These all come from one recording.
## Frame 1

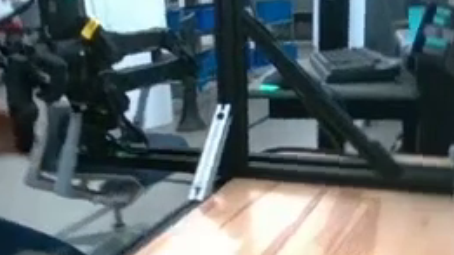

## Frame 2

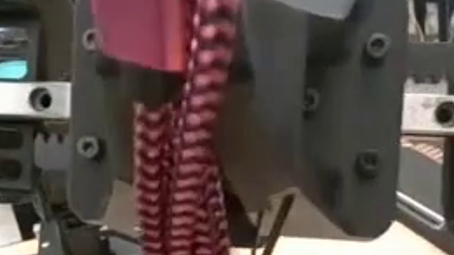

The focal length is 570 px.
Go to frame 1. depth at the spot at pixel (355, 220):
25.7 inches.
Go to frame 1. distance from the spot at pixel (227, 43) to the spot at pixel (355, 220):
11.7 inches.
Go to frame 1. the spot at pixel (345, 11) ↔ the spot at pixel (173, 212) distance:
60.2 inches.
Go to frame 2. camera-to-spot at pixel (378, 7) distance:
4.6 inches.
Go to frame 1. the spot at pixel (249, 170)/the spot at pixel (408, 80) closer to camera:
The spot at pixel (249, 170).
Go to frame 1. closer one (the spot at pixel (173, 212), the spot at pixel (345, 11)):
The spot at pixel (173, 212).
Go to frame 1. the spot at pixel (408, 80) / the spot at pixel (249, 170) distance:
21.7 inches.
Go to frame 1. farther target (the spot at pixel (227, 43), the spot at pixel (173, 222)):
The spot at pixel (227, 43).
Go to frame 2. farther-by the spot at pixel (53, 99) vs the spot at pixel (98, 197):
1.0 inches.
